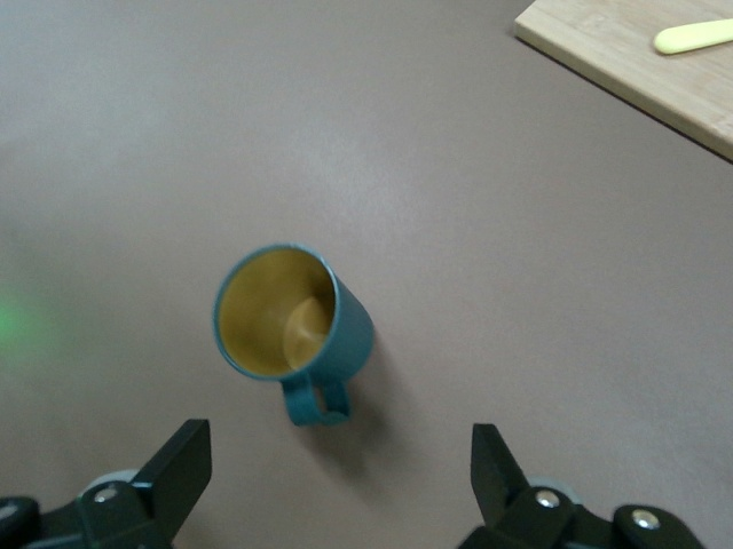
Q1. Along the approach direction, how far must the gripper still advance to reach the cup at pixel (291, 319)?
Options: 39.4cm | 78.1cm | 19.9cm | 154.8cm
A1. 19.9cm

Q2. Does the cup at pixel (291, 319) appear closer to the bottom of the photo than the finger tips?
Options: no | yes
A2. no

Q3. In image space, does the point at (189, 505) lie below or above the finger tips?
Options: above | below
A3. below

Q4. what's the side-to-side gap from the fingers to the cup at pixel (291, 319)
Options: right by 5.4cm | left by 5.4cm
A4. left by 5.4cm

